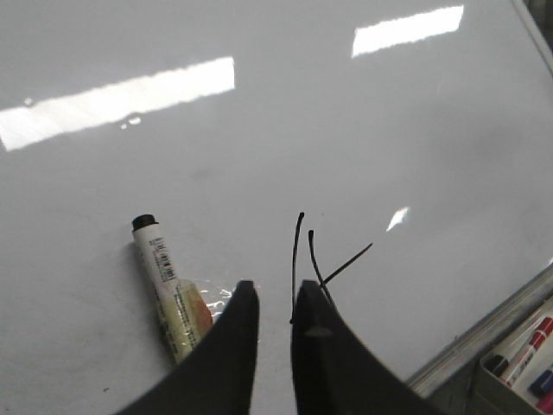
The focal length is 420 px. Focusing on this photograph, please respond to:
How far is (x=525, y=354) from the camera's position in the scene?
0.520 m

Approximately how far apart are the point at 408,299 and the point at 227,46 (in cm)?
23.9

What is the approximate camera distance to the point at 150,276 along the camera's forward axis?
245 mm

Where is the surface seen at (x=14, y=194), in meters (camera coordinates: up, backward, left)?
(-0.002, -0.238, 0.145)

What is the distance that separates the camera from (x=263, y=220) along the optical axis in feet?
0.976

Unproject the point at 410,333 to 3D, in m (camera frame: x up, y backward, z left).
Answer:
(-0.107, -0.321, -0.100)

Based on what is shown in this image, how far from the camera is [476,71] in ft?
1.492

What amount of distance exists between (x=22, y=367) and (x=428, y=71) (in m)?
0.401

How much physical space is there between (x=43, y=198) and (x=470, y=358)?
324mm

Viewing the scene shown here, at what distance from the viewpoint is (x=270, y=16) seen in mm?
353

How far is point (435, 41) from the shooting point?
439 millimetres

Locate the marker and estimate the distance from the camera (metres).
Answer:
[164,282], 0.243 metres

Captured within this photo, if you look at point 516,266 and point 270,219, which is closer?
point 270,219

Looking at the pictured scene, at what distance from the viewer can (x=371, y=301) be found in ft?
1.031

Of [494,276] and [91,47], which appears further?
[494,276]

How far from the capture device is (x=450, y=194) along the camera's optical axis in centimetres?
38.6

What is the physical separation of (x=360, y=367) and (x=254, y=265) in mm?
212

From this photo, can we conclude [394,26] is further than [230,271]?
Yes
